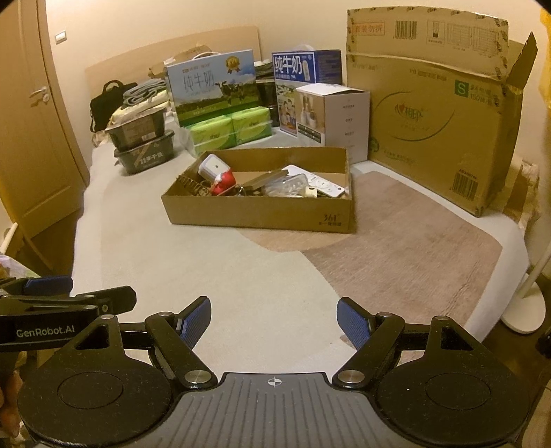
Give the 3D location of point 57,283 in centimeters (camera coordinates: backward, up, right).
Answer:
(-17.5, -5.2, -20.3)

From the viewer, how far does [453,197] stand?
448 millimetres

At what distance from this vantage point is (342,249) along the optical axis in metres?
0.389

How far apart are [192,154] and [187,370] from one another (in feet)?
2.555

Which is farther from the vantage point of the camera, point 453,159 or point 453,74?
point 453,159

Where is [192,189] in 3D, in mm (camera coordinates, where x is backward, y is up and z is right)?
(-512, 71, -169)

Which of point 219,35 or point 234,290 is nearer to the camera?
point 234,290

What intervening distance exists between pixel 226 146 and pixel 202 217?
37.6 cm

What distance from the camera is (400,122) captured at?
1.618ft

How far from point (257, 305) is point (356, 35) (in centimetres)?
61.1

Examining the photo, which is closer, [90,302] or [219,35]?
[90,302]

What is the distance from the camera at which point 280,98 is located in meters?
0.772

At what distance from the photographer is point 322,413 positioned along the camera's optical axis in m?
0.043

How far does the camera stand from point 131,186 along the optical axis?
0.660 metres

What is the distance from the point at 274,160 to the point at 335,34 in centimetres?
110.7

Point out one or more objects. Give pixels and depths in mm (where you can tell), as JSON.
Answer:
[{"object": "tray", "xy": [257, 213], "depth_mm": 425}, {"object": "white remote", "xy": [315, 181]}]

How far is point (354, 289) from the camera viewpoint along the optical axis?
0.330 meters

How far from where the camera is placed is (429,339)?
2.62 inches
